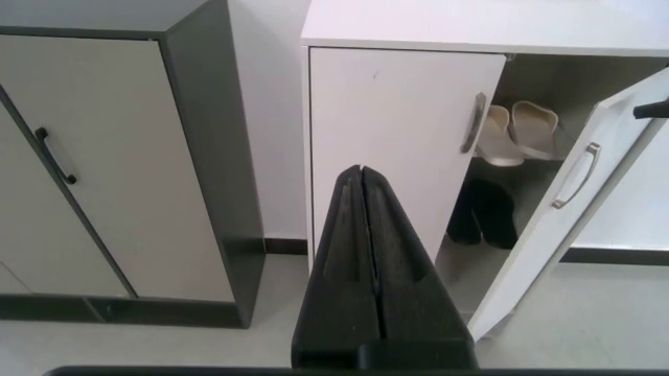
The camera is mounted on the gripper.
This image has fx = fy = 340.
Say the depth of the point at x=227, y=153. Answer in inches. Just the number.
25.5

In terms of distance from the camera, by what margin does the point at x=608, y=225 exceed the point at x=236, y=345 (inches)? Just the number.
6.2

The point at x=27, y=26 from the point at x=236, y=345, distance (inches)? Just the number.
29.1

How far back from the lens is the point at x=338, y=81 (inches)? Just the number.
17.0

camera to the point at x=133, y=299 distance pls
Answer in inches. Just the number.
31.4

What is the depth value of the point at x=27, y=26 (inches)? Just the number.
16.1

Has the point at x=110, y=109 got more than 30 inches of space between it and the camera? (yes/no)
no

